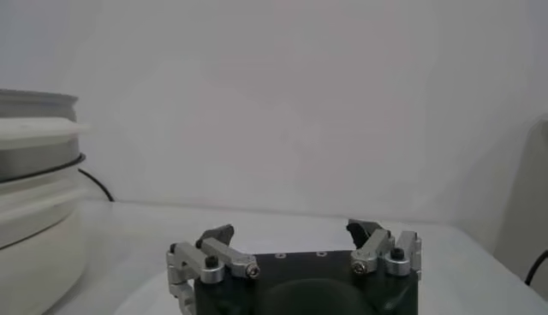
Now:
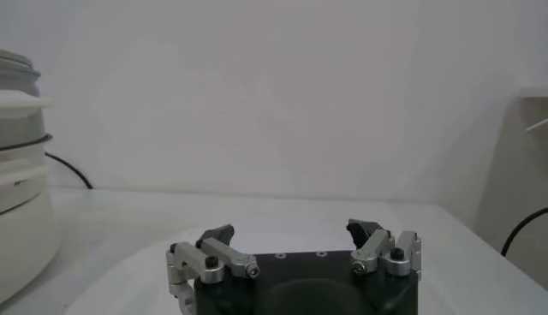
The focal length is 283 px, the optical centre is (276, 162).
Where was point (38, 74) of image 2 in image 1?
[76, 99]
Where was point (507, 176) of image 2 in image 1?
[530, 201]
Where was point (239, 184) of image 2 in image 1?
[256, 201]
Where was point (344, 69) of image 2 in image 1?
[363, 91]
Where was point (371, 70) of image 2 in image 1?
[389, 93]
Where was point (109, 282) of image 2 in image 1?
[135, 302]
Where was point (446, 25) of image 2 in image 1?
[466, 49]
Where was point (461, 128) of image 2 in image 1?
[481, 152]
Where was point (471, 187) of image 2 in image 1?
[491, 211]
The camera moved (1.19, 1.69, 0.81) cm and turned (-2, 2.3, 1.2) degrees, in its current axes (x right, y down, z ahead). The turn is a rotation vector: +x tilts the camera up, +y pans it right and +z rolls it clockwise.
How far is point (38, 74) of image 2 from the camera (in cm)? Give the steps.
Match in image 1: (76, 99)
Lens distortion: small
Without the rotation = (76, 99) rotated by (2, -2.3, -1.2) degrees = (55, 91)
Shift in x = 55 - 38 = 17 px
Pixels from centre = 55 - 276 = -221 px
Depth = (focal length * move right - pixels from centre * move ahead) / shift = (283 * 1.19 - (-221) * 0.81) / 17 = (336.77 - (-179.01)) / 17 = 515.78 / 17 = 30.3 cm
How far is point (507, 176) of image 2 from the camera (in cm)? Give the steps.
Match in image 1: (530, 201)
Lens distortion: small
Without the rotation = (530, 201) rotated by (2, -2.3, -1.2) degrees = (510, 185)
Shift in y = 185 - 176 = 9 px, too small to triangulate
Estimated depth: about 50.5 cm
